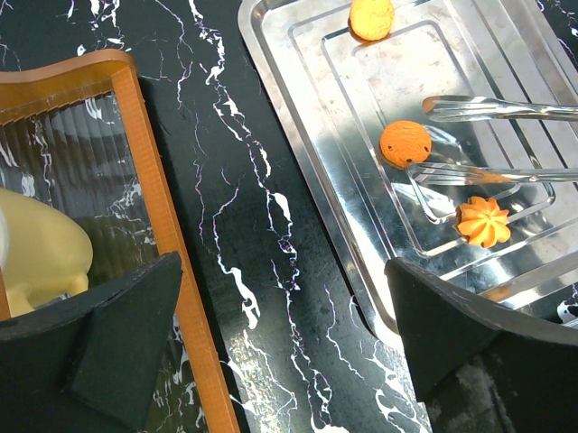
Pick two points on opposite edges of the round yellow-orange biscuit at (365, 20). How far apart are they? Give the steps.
Actual size ≈ 4.0 cm
Opposite edges: (349, 20), (393, 20)
Size in pixels = 393 − 349 = 44 px
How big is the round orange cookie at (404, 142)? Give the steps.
Actual size ≈ 4.3 cm
Opposite edges: (381, 151), (428, 135)
Size in pixels = √((428 − 381)² + (151 − 135)²) = 50 px
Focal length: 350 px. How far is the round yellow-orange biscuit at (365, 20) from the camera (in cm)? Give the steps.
Distance = focal length × actual size / size in pixels = 350 × 4.0 / 44 = 31.8 cm
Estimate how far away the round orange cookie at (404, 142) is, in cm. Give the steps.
Distance = focal length × actual size / size in pixels = 350 × 4.3 / 50 = 30.1 cm
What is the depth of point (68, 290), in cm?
25.5
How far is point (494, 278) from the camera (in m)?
0.292
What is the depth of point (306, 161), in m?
0.299
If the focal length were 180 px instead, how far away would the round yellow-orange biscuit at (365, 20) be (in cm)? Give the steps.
Distance = focal length × actual size / size in pixels = 180 × 4.0 / 44 = 16.4 cm
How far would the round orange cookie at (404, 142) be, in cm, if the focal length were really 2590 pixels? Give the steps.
Distance = focal length × actual size / size in pixels = 2590 × 4.3 / 50 = 222.7 cm
